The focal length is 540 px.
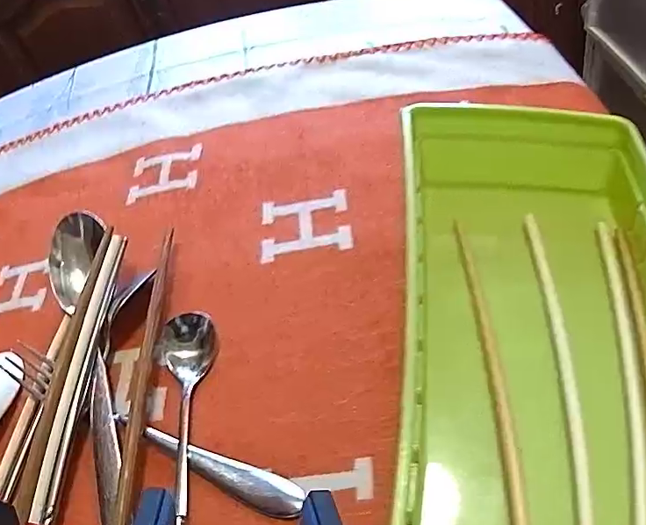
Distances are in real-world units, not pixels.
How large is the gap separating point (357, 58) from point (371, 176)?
14.4cm

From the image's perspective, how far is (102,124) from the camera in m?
0.40

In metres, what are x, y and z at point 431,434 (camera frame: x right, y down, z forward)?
(0.043, 0.064, 0.198)

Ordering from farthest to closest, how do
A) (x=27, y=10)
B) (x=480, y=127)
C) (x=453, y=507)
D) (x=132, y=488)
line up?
(x=27, y=10)
(x=480, y=127)
(x=132, y=488)
(x=453, y=507)

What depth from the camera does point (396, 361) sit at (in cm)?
22.4

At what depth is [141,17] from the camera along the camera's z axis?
0.83 meters

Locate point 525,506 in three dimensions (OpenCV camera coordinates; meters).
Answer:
(0.077, 0.083, 0.171)

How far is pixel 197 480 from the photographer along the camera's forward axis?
0.654 ft

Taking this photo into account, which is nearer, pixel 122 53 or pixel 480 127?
pixel 480 127

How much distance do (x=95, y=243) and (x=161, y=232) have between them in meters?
0.04

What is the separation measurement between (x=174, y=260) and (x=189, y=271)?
0.047 feet

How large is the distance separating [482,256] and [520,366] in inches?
2.35

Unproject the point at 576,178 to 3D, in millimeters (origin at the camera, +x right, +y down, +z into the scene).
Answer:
(137, -50, 268)

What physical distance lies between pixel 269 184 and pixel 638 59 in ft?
2.52

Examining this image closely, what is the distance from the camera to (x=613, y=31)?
78.8 cm

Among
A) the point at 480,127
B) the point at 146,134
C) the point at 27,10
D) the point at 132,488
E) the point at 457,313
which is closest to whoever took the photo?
the point at 132,488

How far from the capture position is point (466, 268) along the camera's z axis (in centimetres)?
24.7

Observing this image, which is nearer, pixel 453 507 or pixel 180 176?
pixel 453 507

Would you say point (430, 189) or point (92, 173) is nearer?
point (430, 189)

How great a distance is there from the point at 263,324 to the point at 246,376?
28mm

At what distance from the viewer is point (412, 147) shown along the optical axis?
242 mm

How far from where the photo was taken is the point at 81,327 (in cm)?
23.9

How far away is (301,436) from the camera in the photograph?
20.7 cm
